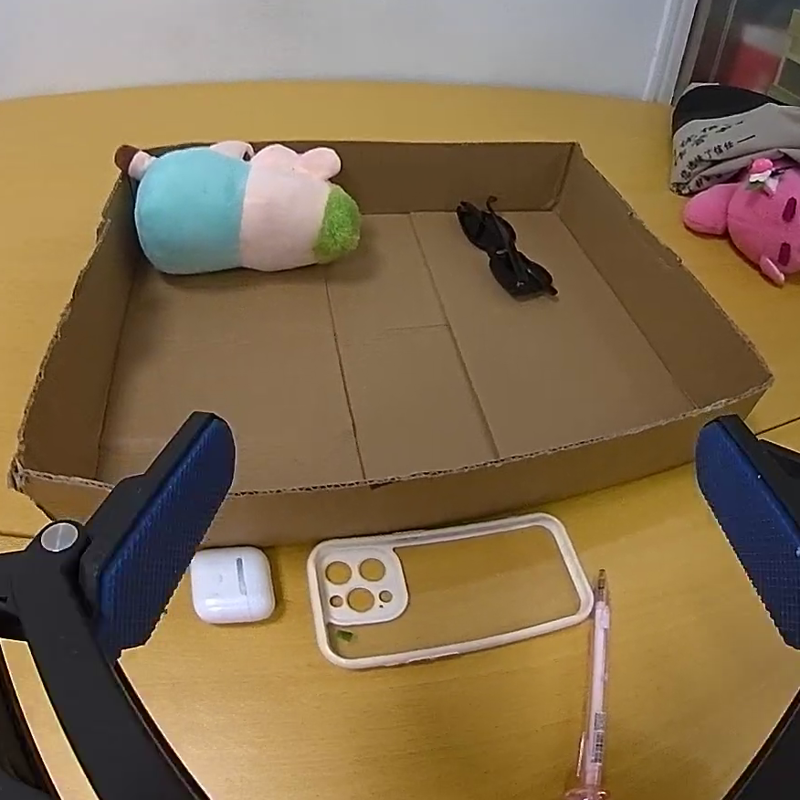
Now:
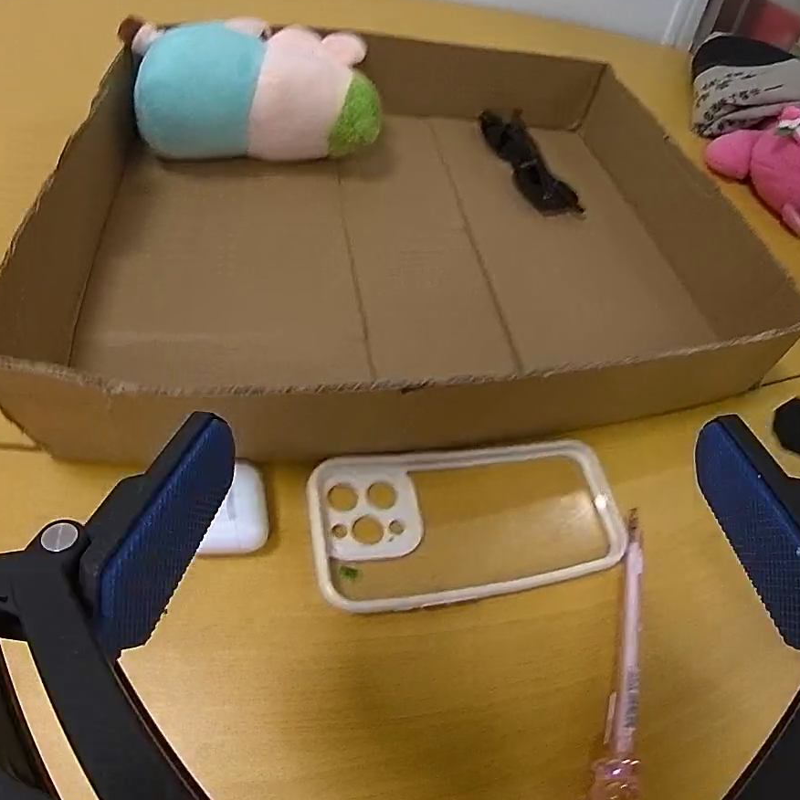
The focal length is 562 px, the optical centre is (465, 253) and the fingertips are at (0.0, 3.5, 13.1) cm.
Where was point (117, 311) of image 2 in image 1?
[135, 419]
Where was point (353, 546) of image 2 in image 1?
[348, 613]
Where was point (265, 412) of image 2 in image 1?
[266, 506]
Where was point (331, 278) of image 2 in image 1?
[322, 380]
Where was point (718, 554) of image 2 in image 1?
[680, 607]
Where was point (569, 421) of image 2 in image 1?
[541, 495]
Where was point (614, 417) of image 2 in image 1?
[584, 488]
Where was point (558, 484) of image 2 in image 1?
[531, 552]
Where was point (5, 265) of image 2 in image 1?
[37, 389]
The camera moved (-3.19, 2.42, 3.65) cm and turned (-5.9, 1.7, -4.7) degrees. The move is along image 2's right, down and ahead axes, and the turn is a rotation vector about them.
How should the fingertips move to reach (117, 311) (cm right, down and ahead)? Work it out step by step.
Same point in image 1: (135, 419)
Lens distortion: too large to triangulate
Depth ≈ 27.2 cm
Right of the camera ≈ -19.6 cm
Down from the camera ≈ 3.3 cm
Offset = (right, down, depth) - fingertips = (-19.6, 3.3, 27.2) - (0.0, 3.5, 13.1) = (-19.6, -0.2, 14.1) cm
Between the fingers? no
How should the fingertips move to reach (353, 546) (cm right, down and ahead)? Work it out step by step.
Same point in image 1: (348, 613)
Lens distortion: too large to triangulate
Depth ≈ 22.2 cm
Right of the camera ≈ -5.0 cm
Down from the camera ≈ 13.0 cm
Offset = (right, down, depth) - fingertips = (-5.0, 13.0, 22.2) - (0.0, 3.5, 13.1) = (-5.0, 9.5, 9.1) cm
Between the fingers? no
